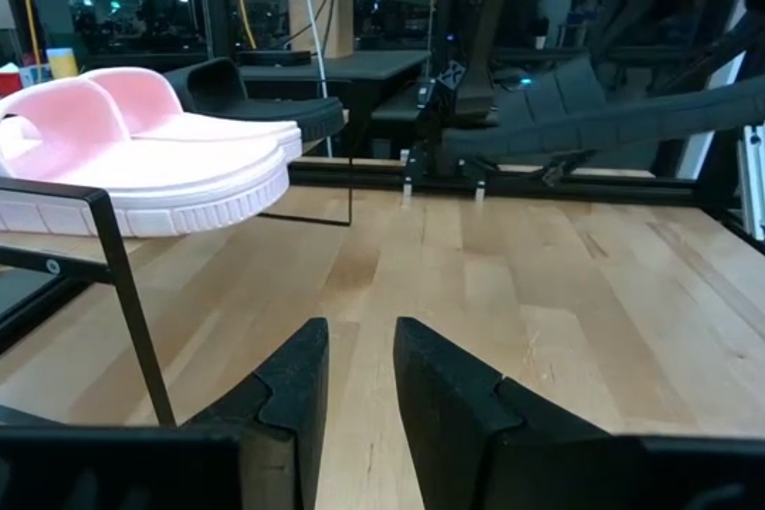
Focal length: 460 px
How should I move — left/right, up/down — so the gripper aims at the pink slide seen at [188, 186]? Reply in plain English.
Translate 0.072 m to the left and 0.014 m up.
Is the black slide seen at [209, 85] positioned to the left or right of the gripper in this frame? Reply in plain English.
left
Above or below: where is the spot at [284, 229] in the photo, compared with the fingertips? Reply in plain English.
In the photo, the spot at [284, 229] is above the fingertips.
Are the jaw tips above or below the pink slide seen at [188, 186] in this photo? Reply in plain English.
The jaw tips appear below the pink slide seen at [188, 186] in the photo.
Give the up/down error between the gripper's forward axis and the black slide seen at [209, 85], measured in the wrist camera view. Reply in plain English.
Move 0.062 m up.
